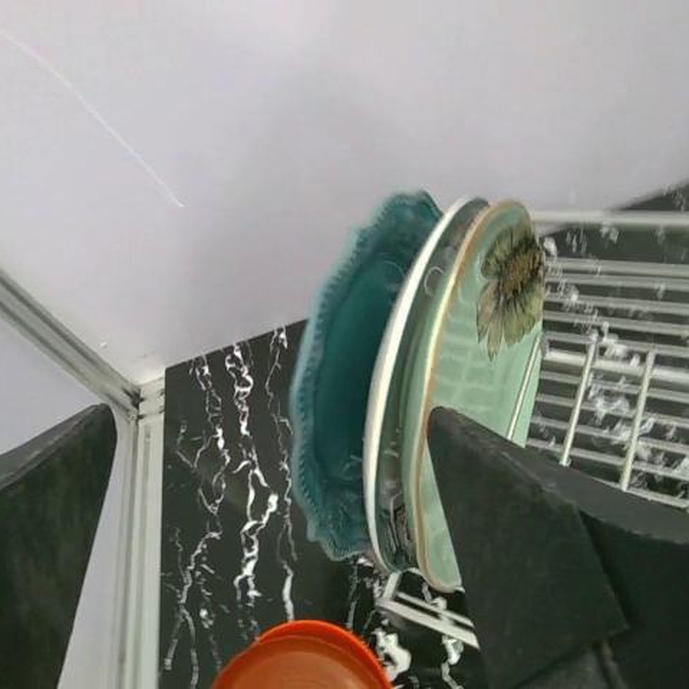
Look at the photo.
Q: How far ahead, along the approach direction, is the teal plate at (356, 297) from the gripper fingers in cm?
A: 11.6 cm.
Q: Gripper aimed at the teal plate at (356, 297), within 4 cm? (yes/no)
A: No.
